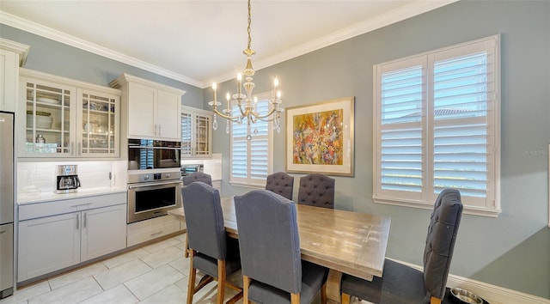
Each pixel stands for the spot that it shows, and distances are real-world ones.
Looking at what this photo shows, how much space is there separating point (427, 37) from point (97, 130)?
434cm

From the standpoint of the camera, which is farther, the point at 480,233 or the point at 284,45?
the point at 284,45

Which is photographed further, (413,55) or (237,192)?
(237,192)

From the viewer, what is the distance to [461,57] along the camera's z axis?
2.09 meters

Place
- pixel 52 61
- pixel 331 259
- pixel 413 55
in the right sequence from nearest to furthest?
pixel 331 259 → pixel 413 55 → pixel 52 61

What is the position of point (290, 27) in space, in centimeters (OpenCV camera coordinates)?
(19, -160, 267)

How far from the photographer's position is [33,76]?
2416 mm

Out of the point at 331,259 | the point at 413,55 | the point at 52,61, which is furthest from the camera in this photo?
the point at 52,61

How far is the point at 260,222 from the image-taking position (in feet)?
4.39

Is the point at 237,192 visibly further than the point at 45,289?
Yes

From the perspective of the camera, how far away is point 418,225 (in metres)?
2.33

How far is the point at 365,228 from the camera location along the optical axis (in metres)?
1.71

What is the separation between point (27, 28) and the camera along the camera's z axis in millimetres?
2551

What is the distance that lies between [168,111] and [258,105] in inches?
59.5

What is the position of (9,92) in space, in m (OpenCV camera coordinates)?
(-2.58, -0.58, 2.04)

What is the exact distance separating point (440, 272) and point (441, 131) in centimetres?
154

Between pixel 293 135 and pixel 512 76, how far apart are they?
2.36 metres

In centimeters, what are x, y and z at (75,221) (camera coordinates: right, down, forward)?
(-239, 83, 250)

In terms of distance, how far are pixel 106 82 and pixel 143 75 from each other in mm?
587

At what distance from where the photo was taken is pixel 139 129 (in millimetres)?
3119

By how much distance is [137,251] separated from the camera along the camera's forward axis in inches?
120

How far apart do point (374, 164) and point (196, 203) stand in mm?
2062

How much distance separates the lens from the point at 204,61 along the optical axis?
3.58 meters
